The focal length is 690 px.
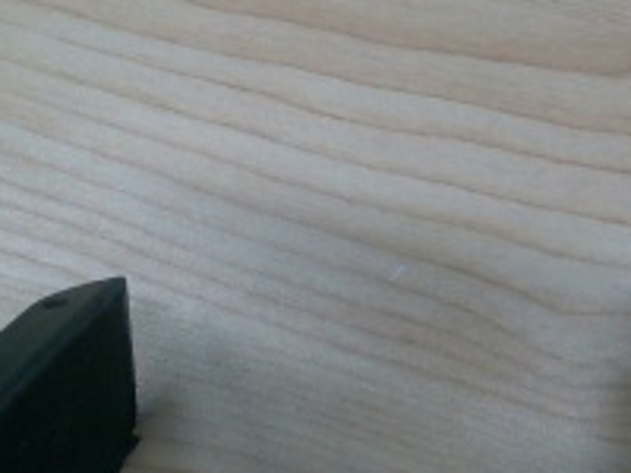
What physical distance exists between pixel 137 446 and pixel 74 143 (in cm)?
6.0

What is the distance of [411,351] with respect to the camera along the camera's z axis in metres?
0.106

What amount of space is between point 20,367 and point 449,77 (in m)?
0.099

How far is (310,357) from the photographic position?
0.349 feet

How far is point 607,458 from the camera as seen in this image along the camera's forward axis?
0.097 metres

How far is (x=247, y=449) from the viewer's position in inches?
3.91

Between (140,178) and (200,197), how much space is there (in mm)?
12

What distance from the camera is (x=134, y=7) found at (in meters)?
0.149

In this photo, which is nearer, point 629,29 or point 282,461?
point 282,461

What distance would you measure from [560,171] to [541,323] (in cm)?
3.1

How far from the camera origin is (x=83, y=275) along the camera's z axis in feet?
0.379

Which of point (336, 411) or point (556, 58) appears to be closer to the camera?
point (336, 411)

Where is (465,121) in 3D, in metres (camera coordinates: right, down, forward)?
(0.028, -0.021, 0.130)

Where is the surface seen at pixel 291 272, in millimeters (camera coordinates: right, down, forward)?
(-4, 6, 114)

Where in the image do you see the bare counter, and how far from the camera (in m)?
(380,115), 0.131 m

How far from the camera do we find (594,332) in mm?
107

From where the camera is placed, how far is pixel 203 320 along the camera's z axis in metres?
0.111

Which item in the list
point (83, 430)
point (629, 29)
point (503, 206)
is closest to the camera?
point (83, 430)
